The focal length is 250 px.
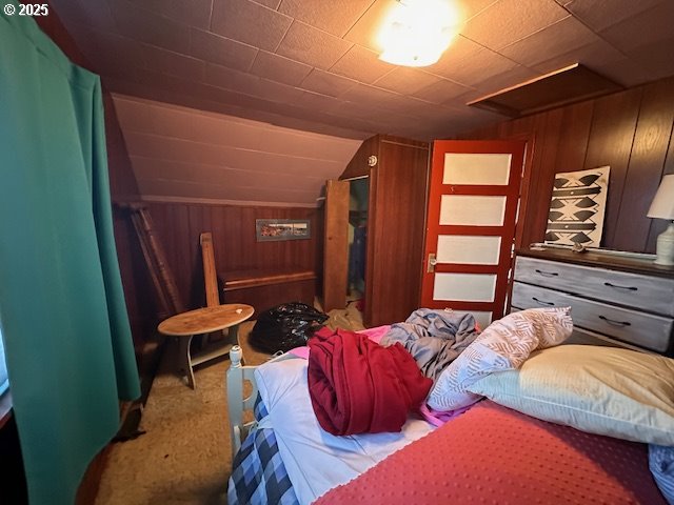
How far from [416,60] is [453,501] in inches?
66.3

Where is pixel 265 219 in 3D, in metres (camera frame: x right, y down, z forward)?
(-0.96, -0.45, 3.39)

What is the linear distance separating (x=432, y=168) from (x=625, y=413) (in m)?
2.06

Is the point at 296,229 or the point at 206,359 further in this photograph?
the point at 296,229

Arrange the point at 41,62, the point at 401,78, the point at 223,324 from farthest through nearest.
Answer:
the point at 223,324, the point at 401,78, the point at 41,62

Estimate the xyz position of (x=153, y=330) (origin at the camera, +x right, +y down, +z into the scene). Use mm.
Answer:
(-1987, 848, 2705)

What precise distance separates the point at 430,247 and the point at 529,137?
131cm

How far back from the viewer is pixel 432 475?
492 mm

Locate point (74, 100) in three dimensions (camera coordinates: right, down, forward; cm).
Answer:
(-111, -64, 105)

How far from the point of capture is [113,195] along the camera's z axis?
179 cm

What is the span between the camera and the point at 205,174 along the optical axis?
9.00 feet

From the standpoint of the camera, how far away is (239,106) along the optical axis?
209 centimetres

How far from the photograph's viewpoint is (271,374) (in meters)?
1.05

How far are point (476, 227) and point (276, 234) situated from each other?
2.42 metres

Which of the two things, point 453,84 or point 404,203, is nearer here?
point 453,84

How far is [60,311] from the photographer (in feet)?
2.71

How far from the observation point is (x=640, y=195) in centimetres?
172

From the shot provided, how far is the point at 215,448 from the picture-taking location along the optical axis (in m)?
1.43

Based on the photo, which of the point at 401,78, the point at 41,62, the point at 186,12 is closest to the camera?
the point at 41,62

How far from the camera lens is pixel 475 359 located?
74 centimetres

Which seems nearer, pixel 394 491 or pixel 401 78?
pixel 394 491

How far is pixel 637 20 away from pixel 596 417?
68.7 inches

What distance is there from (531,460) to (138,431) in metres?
1.98
